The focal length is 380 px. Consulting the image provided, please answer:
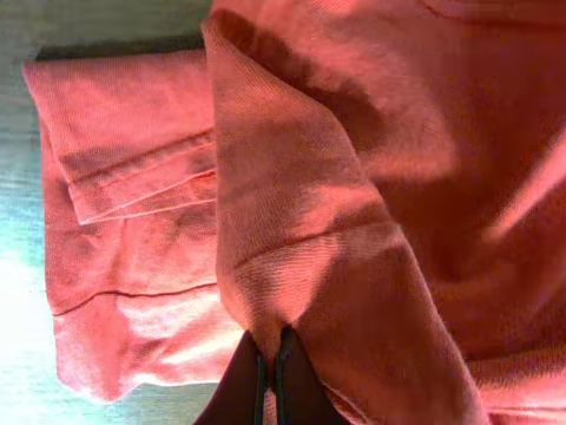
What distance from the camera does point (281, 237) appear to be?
0.341ft

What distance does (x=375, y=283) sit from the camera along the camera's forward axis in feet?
0.345

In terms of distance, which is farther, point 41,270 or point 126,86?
point 41,270

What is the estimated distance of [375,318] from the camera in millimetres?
101

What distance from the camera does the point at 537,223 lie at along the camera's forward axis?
0.159 m

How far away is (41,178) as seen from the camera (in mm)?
157

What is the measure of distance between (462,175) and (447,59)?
45mm

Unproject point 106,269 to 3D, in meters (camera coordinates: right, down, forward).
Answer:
(-0.075, 0.024, 0.160)

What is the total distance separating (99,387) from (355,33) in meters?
0.188

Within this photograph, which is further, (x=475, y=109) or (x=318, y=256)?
(x=475, y=109)

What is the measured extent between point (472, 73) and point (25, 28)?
6.50 inches

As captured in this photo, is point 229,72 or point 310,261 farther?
point 229,72

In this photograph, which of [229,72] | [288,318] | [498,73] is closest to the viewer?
[288,318]

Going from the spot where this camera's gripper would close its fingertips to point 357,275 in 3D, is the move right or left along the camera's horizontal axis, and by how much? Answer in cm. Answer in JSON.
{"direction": "right", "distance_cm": 2.3}

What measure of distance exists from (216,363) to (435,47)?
166mm

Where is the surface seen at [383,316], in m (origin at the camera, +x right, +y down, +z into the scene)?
(0.027, 0.028, 0.102)

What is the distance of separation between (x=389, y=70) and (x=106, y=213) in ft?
0.389

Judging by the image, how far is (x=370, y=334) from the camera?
9.9 cm

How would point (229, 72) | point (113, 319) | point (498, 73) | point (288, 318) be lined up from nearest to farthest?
1. point (288, 318)
2. point (229, 72)
3. point (498, 73)
4. point (113, 319)

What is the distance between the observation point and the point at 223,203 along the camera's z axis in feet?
0.373

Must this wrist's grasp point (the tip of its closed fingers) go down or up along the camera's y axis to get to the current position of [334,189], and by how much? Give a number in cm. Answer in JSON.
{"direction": "up", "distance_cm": 4.1}

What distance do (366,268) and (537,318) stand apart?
11.2 centimetres

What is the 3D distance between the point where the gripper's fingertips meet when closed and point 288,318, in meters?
0.009

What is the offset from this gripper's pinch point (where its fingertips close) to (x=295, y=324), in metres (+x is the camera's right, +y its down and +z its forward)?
(0.006, -0.006, 0.001)

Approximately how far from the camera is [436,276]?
0.164 m

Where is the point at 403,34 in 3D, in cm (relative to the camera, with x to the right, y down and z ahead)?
(4.3, -6.3, 13.5)

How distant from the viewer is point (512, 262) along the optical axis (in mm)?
164
